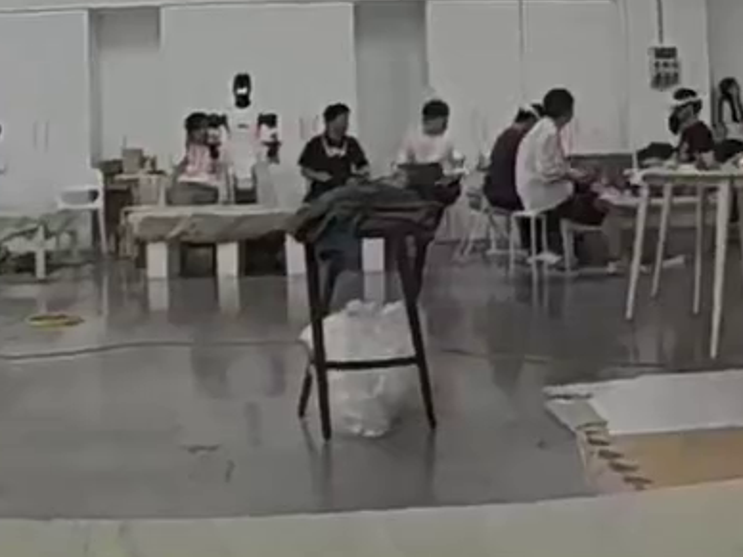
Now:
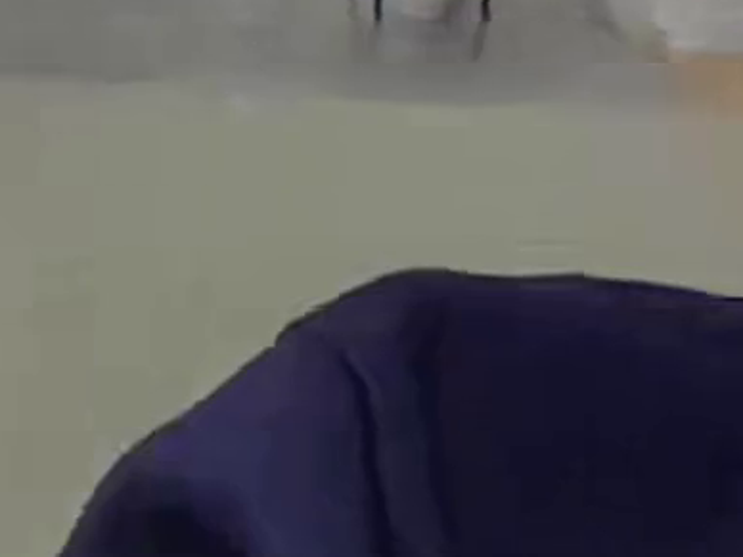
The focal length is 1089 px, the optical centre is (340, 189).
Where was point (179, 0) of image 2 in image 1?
[135, 432]
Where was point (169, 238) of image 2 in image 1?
out of view
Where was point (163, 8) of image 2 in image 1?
[120, 440]
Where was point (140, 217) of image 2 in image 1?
out of view
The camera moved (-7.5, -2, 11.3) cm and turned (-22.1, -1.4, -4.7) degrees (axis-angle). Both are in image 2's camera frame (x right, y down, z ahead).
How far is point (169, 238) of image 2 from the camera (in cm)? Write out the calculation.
Match in image 1: out of view, so can't triangulate
Depth by eye ≈ 74.4 cm
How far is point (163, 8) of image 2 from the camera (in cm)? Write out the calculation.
Match in image 1: (120, 440)
Lens distortion: too large to triangulate
Depth by eye ≈ 323.0 cm
